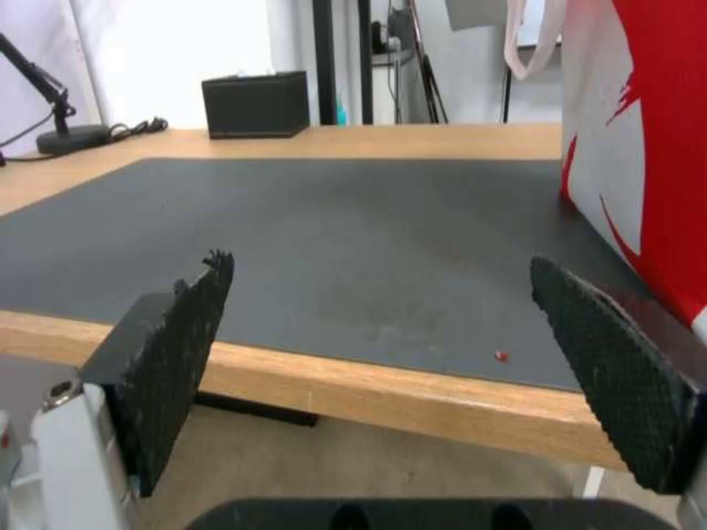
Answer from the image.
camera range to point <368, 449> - 47 inches
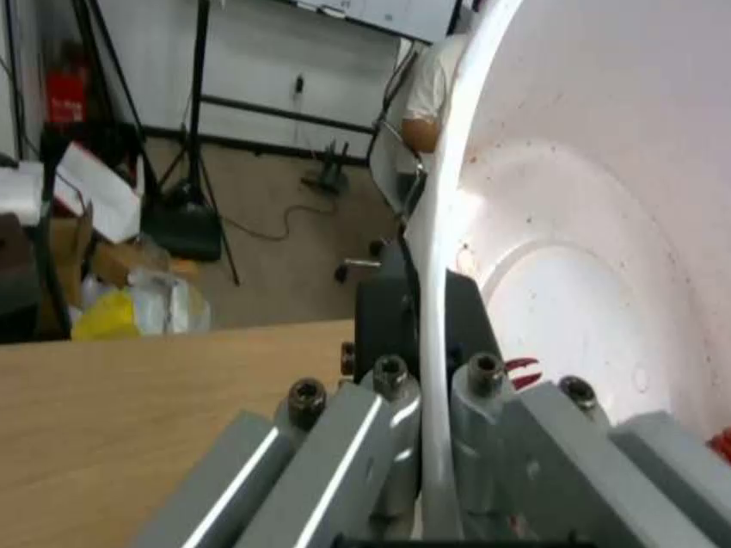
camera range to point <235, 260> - 85 inches
